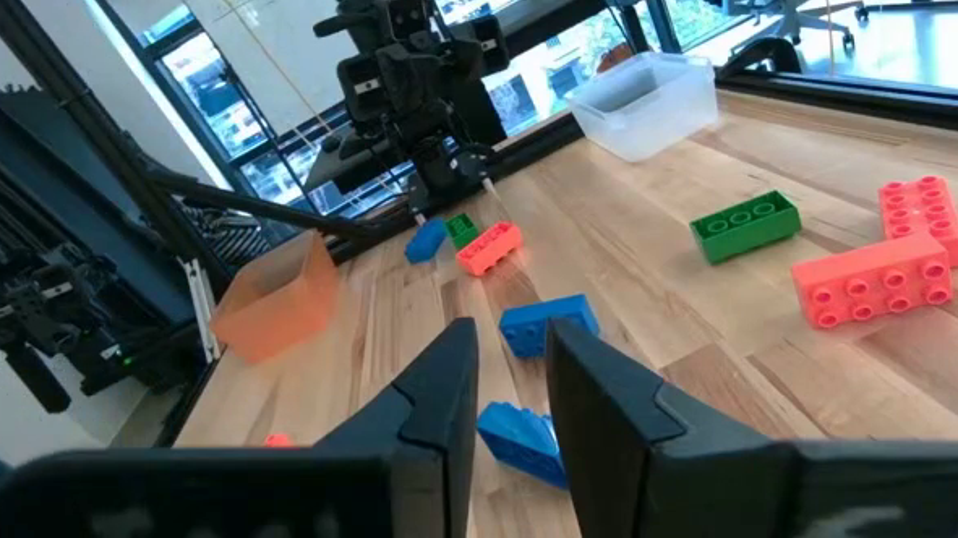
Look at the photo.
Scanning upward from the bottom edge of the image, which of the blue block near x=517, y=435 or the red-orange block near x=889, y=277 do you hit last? the red-orange block
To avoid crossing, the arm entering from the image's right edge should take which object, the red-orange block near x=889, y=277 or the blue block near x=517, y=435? the red-orange block
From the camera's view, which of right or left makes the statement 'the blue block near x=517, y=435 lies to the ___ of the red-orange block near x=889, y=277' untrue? right
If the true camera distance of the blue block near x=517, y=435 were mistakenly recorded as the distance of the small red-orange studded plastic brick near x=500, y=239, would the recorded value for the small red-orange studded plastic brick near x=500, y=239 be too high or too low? too low
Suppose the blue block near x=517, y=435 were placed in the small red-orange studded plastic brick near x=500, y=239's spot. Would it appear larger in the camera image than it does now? no
